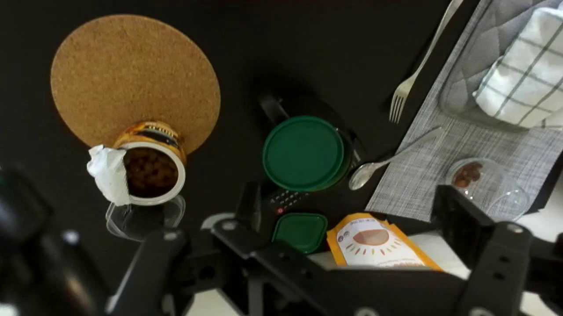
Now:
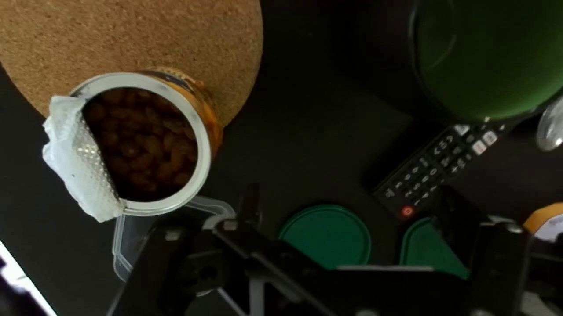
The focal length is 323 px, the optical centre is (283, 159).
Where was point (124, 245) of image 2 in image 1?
[114, 214]
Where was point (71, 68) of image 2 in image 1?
[100, 112]
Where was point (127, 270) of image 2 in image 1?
[114, 227]
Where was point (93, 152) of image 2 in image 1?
[124, 174]
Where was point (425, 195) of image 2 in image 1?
[290, 203]
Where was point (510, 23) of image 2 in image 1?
[317, 161]
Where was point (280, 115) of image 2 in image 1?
[220, 152]
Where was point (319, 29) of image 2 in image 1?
[249, 114]
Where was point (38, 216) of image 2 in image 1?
[51, 187]
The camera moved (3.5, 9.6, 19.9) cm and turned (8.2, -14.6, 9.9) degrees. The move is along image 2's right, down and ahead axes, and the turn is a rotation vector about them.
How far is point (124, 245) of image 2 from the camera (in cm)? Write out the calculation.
Same point in image 1: (114, 214)
Lens distortion: small
Without the rotation = (114, 214) rotated by (-8.2, 14.6, -9.9) degrees = (218, 276)
Shift in x = 218 − 124 = 94 px
Pixels from centre = 218 − 283 = -65 px
Depth = (focal length × move right − pixels from centre × move ahead) / shift = (323 × 3.5 − (-65) × 19.9) / 94 = (1130.5 − (-1293.5)) / 94 = 2424 / 94 = 25.8 cm
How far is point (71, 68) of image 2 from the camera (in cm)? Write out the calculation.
Same point in image 1: (100, 112)
Lens distortion: small
Without the rotation = (100, 112) rotated by (-8.2, 14.6, -9.9) degrees = (196, 183)
Shift in x = 196 − 71 = 125 px
Pixels from centre = 196 − 283 = -87 px
Depth = (focal length × move right − pixels from centre × move ahead) / shift = (323 × 3.5 − (-87) × 19.9) / 125 = (1130.5 − (-1731.3)) / 125 = 2861.8 / 125 = 22.9 cm
